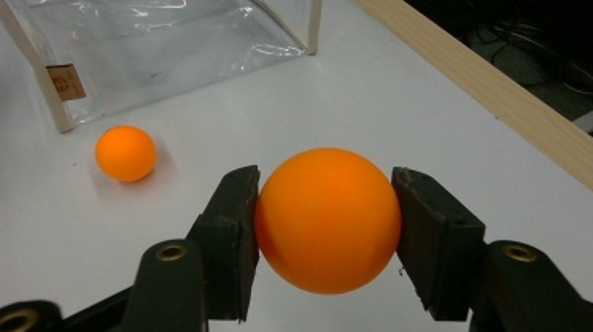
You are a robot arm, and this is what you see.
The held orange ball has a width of 0.037m.
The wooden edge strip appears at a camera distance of 0.378m.
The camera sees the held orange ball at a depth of 0.082m.
